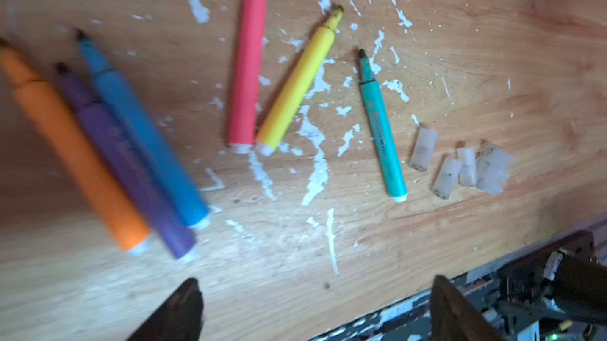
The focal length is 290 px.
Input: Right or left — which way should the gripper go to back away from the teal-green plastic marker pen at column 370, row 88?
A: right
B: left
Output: B: left
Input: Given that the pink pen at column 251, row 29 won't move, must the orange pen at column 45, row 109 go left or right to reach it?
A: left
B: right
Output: B: right
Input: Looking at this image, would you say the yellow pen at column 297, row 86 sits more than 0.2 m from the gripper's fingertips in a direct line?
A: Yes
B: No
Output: B: No
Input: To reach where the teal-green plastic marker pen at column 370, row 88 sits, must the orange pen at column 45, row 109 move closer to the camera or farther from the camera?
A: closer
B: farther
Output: B: farther
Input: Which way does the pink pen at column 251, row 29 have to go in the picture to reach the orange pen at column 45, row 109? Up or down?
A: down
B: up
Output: A: down
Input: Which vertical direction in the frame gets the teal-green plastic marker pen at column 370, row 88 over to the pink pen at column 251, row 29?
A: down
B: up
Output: B: up
